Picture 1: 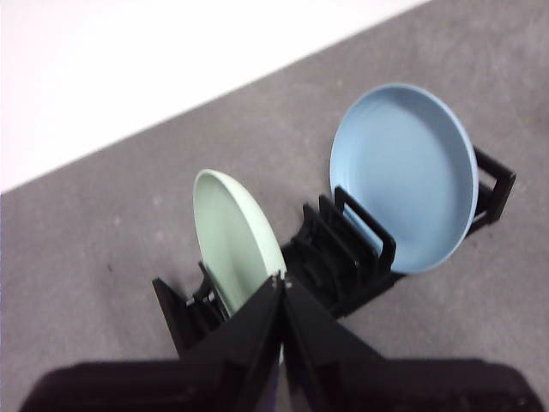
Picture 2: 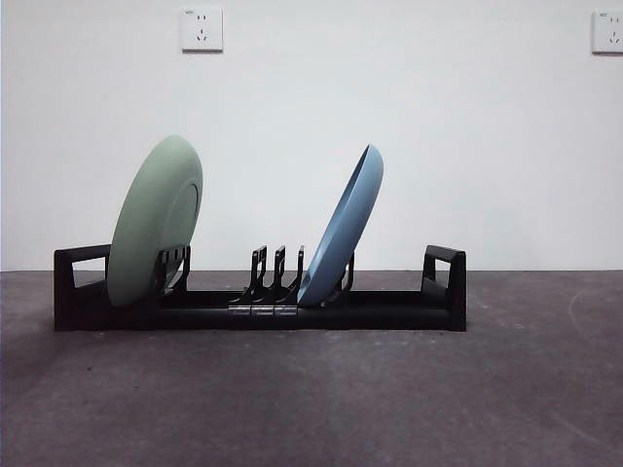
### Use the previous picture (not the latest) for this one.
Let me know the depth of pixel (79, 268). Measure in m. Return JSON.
{"answer_m": 0.550}

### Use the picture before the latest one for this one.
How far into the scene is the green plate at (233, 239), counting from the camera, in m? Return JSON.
{"answer_m": 0.432}

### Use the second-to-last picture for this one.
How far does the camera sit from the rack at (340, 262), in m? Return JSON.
{"answer_m": 0.458}

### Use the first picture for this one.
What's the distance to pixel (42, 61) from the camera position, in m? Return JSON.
{"answer_m": 0.602}

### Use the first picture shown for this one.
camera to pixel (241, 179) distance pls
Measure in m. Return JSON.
{"answer_m": 0.616}

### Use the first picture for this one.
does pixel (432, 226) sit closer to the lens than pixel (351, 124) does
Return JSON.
{"answer": true}

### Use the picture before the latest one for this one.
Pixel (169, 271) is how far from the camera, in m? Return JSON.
{"answer_m": 0.523}

